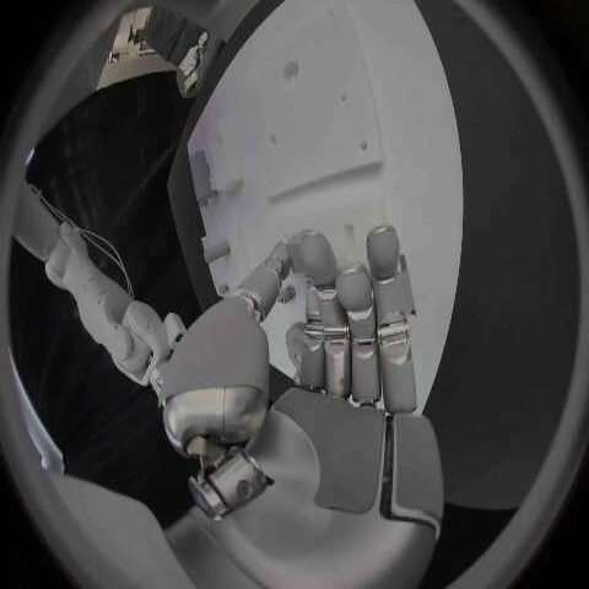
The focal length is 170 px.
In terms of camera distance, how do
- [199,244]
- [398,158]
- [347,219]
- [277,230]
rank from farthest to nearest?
[199,244] → [277,230] → [347,219] → [398,158]

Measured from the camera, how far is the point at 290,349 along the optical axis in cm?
20.6

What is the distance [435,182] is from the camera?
0.072 meters

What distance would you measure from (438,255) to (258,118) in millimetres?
186

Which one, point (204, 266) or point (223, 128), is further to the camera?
point (204, 266)

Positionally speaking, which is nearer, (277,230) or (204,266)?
(277,230)

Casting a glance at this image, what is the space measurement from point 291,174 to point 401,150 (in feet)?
0.292

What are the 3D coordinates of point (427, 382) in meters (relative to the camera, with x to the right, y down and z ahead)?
(0.119, 0.064, 0.117)

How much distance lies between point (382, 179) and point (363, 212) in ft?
0.075

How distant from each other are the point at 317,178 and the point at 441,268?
10.4cm

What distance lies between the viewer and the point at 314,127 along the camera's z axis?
0.334ft

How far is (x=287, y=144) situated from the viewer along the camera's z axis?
0.400 ft

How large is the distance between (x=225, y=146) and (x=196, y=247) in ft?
1.048

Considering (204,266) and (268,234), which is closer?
(268,234)

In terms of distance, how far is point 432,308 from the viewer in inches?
3.89

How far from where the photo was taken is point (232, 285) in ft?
0.893

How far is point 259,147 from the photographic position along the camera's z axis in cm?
14.5

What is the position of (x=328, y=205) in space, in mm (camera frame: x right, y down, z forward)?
(23, -54, 119)

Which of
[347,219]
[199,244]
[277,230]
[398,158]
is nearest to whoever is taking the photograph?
[398,158]

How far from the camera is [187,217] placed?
1.297 feet

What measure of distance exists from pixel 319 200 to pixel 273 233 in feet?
0.204

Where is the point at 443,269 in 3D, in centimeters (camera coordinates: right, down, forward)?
(9.7, -1.3, 8.6)

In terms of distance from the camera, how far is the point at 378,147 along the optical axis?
8.1 centimetres
